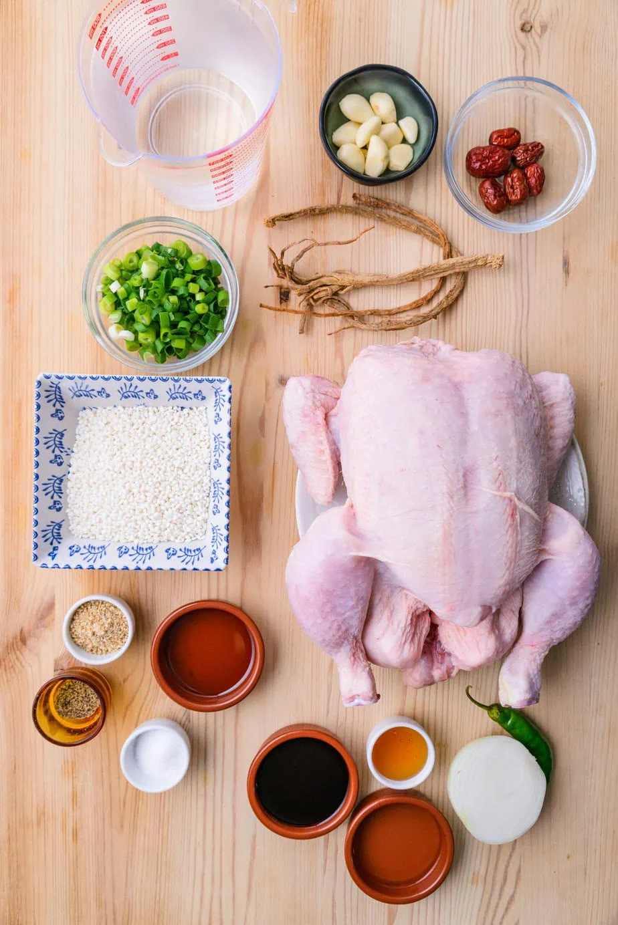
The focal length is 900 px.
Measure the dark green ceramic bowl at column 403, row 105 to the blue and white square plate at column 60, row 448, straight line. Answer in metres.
Close to 0.347 metres.
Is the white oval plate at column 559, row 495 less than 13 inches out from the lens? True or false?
false
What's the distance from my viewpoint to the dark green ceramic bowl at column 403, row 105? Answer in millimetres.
The dark green ceramic bowl at column 403, row 105 sits about 644 millimetres away.
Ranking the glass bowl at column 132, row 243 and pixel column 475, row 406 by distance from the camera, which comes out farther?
The glass bowl at column 132, row 243 is deeper.
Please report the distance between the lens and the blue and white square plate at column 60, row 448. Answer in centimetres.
Roughly 63.2 centimetres from the viewpoint.
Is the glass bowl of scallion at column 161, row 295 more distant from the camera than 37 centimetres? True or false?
true
